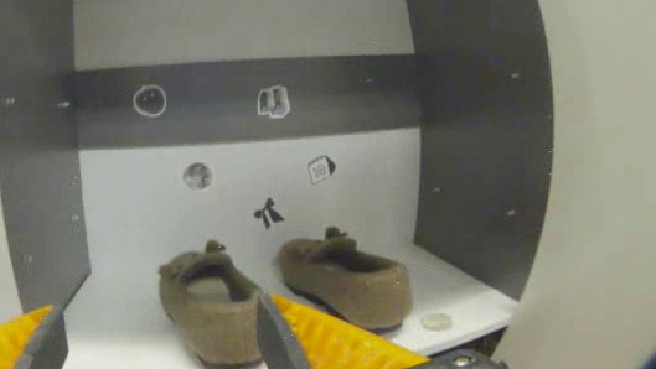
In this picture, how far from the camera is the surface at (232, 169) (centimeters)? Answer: 52.4 cm.
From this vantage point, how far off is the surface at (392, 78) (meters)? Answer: 0.571 m.
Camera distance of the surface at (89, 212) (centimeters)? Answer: 46.7 cm.
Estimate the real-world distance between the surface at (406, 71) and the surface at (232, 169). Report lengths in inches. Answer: 12.0 in.
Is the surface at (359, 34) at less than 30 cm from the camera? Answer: No.
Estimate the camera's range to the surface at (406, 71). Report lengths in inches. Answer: 22.7 in.
